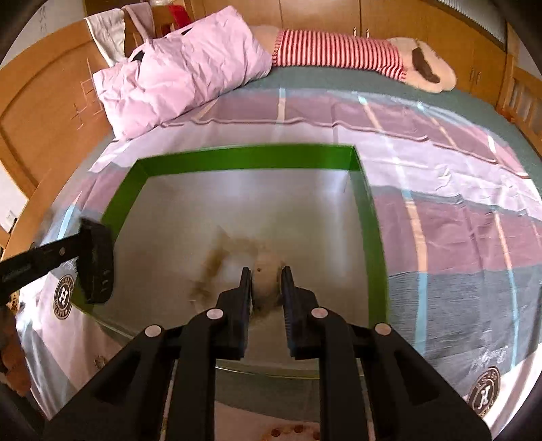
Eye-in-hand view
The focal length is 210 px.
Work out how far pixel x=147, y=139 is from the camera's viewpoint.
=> Looking through the camera, pixel x=147, y=139 is about 16.4 inches away.
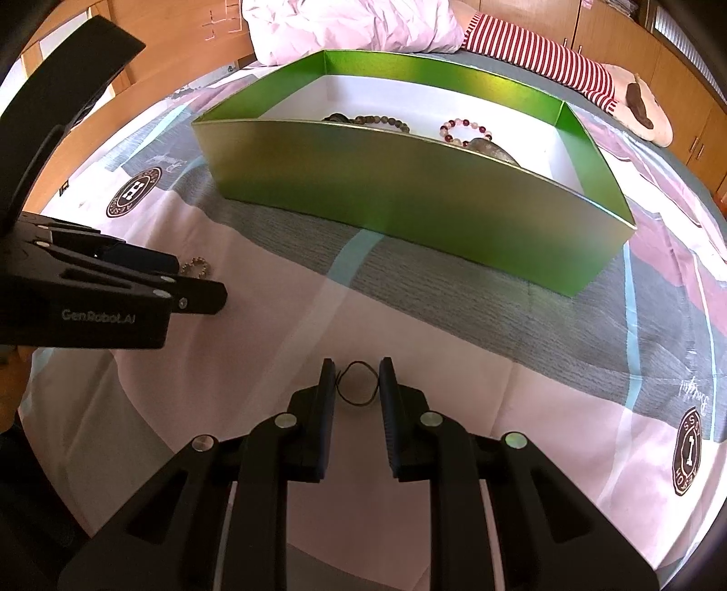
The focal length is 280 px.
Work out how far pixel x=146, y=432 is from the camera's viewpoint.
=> Looking through the camera, pixel x=146, y=432 is about 4.4 inches away.
